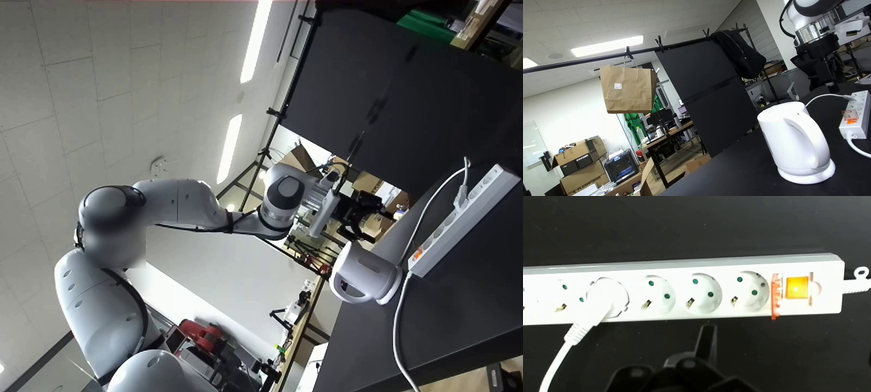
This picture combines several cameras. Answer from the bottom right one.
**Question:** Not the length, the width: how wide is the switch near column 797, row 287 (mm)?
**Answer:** 20 mm.

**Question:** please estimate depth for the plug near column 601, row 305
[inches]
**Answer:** 11.0 in.

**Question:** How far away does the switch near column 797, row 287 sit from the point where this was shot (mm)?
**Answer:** 265 mm.

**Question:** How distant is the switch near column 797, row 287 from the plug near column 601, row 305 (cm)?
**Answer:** 18.2 cm.

